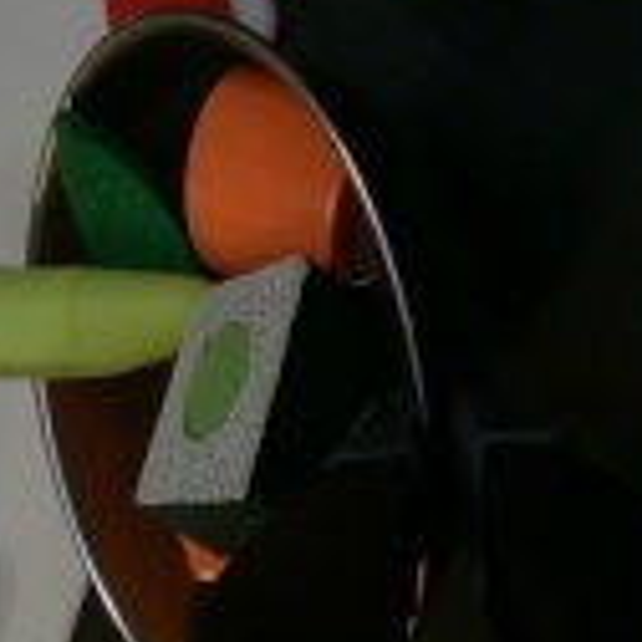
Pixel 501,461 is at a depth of 4.3 in.
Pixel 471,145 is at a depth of 7.2 in.
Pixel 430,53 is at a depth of 7.2 in.
